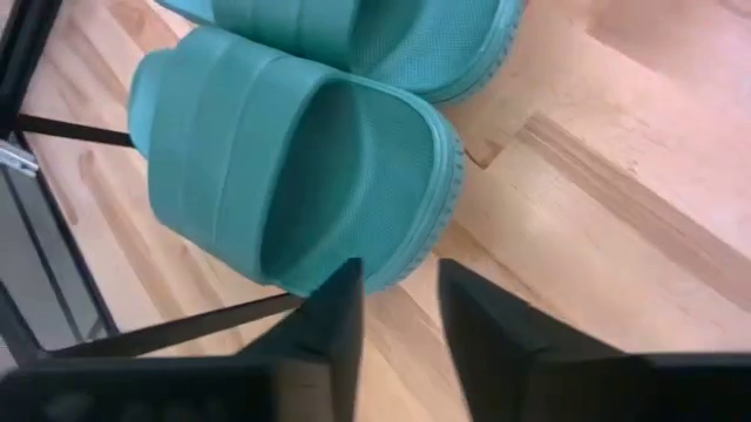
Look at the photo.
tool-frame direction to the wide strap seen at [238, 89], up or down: up
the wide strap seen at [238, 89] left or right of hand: left
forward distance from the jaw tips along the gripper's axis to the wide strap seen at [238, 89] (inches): 2.2
